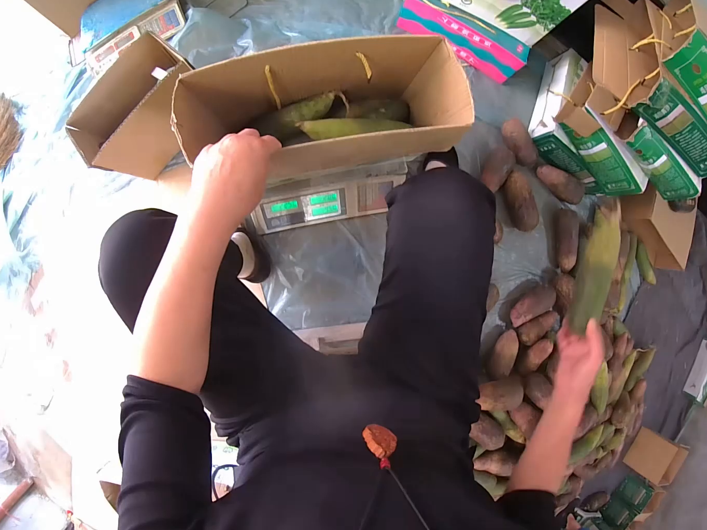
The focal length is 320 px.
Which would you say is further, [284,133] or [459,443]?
[284,133]

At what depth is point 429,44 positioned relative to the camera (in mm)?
362

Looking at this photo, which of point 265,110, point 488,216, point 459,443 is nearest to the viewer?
point 488,216

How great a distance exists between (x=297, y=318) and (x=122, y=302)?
1.582ft

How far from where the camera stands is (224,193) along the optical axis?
9.75 inches

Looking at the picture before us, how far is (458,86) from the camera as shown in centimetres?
36.5

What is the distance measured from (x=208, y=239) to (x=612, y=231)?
1.705 ft

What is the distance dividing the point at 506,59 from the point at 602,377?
855 millimetres

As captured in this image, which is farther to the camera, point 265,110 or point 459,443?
point 265,110

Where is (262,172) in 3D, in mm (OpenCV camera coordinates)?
(-81, -84, 269)

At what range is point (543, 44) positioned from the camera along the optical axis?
715 mm

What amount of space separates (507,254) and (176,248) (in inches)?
30.21

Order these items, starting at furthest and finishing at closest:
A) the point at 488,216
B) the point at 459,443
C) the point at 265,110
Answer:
the point at 265,110
the point at 459,443
the point at 488,216

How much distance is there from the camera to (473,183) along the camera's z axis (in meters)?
0.289

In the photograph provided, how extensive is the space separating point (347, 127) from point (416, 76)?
164 mm

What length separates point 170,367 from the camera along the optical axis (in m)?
0.237

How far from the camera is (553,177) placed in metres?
0.696

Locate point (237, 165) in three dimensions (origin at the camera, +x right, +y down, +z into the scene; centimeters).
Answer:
(-10.0, -8.7, 25.5)

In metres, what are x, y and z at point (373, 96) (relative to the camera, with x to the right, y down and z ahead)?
(0.041, -0.326, 0.551)

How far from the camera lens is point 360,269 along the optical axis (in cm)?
73.5

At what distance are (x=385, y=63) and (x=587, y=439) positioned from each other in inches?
39.58

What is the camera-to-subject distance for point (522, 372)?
74.8 cm
